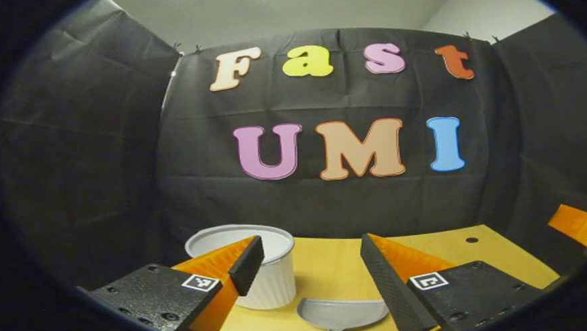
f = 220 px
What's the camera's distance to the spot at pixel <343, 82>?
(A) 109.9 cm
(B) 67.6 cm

B

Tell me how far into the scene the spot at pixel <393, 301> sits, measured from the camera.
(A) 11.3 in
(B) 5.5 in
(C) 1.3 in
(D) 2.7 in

D

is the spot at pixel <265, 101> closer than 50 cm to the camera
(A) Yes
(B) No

B

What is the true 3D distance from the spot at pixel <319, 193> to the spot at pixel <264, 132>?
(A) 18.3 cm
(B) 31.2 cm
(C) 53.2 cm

B

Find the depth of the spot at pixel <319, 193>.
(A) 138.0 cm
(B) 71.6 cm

B

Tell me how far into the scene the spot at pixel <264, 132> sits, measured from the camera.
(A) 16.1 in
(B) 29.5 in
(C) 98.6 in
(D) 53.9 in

B

